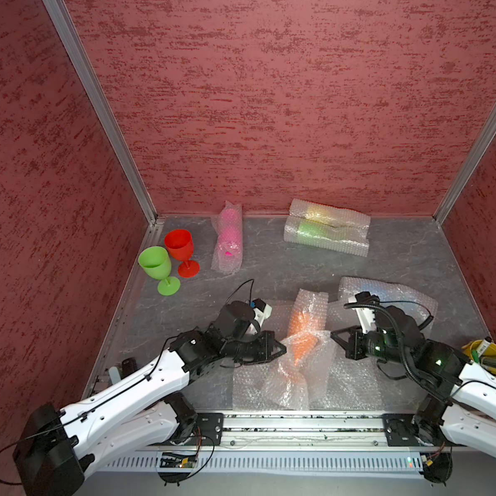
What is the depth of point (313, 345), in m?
0.764
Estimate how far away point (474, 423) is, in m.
0.598
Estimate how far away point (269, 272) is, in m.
1.062
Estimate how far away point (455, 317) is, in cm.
96.3
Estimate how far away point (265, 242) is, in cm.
114.9
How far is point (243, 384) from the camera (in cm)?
79.3
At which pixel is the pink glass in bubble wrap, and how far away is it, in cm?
(228, 246), 103.2 cm
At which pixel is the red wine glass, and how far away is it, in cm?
(179, 243), 95.5 cm
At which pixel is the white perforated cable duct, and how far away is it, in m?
(407, 461), 0.719 m
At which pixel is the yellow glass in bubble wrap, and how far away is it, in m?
(333, 216), 1.127 m
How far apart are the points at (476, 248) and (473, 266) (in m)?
0.069
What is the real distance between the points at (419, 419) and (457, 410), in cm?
8.2
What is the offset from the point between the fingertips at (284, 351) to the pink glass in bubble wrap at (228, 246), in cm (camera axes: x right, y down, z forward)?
-19.2, -25.9, 28.4
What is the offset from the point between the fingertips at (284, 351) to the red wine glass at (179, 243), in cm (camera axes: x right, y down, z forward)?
-33.0, -27.0, 20.6
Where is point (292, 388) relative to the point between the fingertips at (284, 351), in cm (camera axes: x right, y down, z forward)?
1.9, 7.1, -4.4
